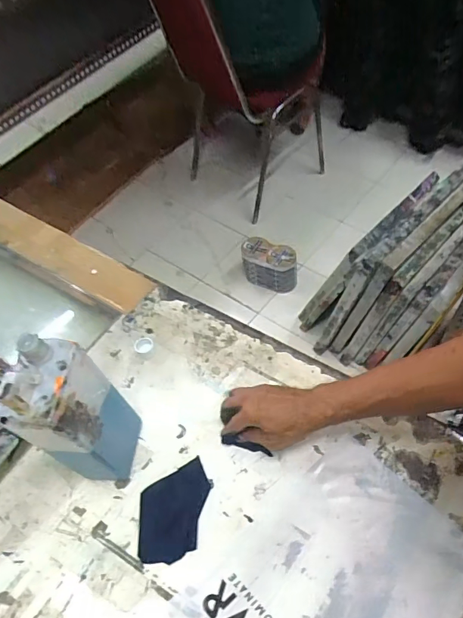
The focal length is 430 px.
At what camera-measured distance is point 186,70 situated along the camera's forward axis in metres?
1.892

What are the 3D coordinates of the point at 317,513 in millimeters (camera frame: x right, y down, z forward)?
(110, 259, 486)

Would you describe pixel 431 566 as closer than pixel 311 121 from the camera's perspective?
Yes

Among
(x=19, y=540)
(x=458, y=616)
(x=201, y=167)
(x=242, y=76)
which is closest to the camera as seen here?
(x=458, y=616)

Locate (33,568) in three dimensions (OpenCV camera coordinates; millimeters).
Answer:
(-242, 321, 501)

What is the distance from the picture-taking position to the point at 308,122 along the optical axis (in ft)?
7.062

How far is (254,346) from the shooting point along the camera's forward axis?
661mm

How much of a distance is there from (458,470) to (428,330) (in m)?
0.669

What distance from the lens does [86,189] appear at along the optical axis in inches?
77.85

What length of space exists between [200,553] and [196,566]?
17 mm

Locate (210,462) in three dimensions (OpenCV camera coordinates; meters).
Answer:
(-0.027, 0.210, 0.553)

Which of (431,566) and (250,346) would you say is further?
(250,346)

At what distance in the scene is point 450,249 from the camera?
115.3 centimetres

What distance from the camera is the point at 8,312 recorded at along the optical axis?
787 millimetres

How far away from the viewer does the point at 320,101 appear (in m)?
2.112

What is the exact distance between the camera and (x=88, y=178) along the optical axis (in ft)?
6.318

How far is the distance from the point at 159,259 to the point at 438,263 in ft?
3.624

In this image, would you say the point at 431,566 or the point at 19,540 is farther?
the point at 19,540

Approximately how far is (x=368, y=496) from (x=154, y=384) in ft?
1.141

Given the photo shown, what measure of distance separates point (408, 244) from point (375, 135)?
44.61 inches

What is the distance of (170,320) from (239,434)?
0.243 metres

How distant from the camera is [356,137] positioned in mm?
2097

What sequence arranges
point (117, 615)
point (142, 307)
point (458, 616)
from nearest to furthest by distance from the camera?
point (458, 616), point (117, 615), point (142, 307)
